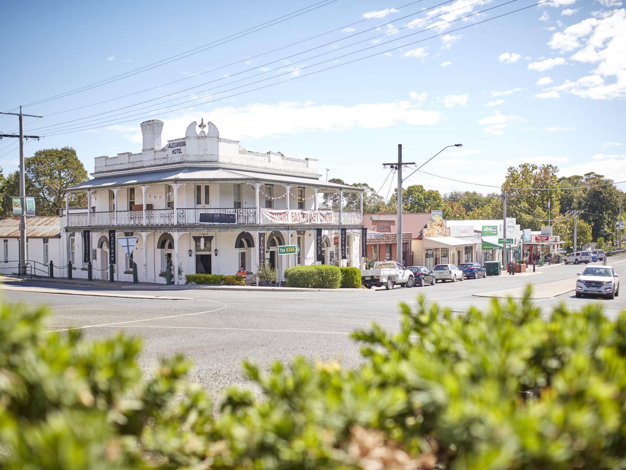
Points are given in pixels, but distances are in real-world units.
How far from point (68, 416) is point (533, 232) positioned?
274ft

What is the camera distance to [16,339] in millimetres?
3126

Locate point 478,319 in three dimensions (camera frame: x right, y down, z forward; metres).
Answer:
(1.39, 0.71, 4.54)

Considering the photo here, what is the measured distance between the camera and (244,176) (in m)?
33.1

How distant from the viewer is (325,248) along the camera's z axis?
40.3 meters

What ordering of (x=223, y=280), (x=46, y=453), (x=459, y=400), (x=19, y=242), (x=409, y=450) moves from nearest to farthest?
(x=46, y=453) → (x=459, y=400) → (x=409, y=450) → (x=223, y=280) → (x=19, y=242)

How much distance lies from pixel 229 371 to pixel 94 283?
25.8m

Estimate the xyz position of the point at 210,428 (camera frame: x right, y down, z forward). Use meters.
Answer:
(-0.76, 1.44, 4.04)

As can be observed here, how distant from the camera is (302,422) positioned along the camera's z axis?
3122mm

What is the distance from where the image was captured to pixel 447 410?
276 centimetres

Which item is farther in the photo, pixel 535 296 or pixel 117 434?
pixel 535 296

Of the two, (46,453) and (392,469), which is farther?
(392,469)

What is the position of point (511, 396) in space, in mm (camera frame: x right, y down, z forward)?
(1126, 918, 3052)

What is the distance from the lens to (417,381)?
10.1 feet

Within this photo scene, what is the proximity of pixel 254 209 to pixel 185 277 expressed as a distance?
5754 millimetres

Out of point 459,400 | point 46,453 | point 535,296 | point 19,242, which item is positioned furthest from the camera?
point 19,242

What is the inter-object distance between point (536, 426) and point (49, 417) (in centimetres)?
240

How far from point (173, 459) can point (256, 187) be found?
29.3 metres

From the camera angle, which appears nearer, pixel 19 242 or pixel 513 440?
pixel 513 440

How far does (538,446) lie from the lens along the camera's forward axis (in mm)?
2617

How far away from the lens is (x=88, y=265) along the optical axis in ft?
118

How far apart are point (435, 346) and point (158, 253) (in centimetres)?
3251

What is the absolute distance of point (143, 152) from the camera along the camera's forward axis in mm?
38658
